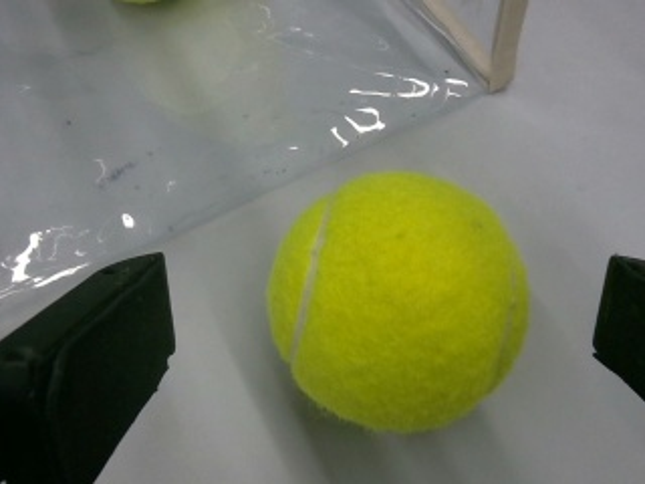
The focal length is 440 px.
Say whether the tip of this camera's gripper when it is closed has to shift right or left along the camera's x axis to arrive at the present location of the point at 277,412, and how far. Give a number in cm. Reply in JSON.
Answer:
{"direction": "left", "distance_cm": 2.9}

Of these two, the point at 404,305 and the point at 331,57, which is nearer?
the point at 404,305

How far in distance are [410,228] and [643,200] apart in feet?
0.40

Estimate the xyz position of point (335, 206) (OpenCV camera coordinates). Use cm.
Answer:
(0.3, -0.8, 10.2)

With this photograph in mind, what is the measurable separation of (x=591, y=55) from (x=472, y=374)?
0.563ft

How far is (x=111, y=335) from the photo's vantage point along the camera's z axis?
70 millimetres

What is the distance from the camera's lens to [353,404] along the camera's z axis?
98 mm

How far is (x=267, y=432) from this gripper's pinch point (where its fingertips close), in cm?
6.5

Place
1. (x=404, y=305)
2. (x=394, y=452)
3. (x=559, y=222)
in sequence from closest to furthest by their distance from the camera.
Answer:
(x=404, y=305)
(x=394, y=452)
(x=559, y=222)

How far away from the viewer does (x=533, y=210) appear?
15.9 cm

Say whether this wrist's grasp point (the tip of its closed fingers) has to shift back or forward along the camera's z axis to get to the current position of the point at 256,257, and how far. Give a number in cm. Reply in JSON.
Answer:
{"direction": "forward", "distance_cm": 4.6}

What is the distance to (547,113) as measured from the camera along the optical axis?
176 mm

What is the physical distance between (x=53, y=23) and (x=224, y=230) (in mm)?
144

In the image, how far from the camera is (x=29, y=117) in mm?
191

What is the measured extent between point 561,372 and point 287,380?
0.288ft

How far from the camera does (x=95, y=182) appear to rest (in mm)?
175

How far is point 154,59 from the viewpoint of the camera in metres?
0.20

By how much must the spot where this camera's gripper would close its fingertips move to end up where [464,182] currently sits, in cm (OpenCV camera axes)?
(4.0, -2.9, 5.4)

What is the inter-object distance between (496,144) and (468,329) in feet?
0.36

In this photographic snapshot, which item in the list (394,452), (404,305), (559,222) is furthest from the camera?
(559,222)

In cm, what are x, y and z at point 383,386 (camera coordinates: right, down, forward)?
(1.3, 3.0, 9.2)

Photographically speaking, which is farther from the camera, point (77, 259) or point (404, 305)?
point (77, 259)

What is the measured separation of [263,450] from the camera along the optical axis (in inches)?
5.24

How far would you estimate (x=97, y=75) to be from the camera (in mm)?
198

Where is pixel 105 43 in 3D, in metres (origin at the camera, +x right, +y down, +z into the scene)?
(-0.099, -0.092, 0.206)
